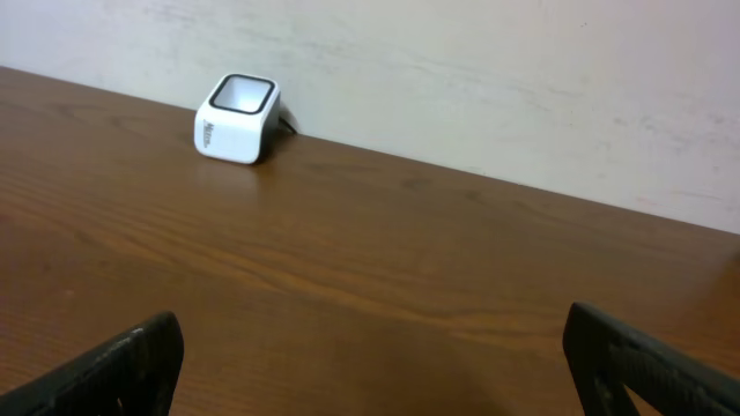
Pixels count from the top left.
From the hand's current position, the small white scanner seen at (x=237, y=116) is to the left.
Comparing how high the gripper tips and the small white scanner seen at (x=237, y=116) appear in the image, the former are lower.
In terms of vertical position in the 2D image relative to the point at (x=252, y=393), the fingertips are further up.
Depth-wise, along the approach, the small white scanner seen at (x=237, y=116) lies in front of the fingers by 413 mm.
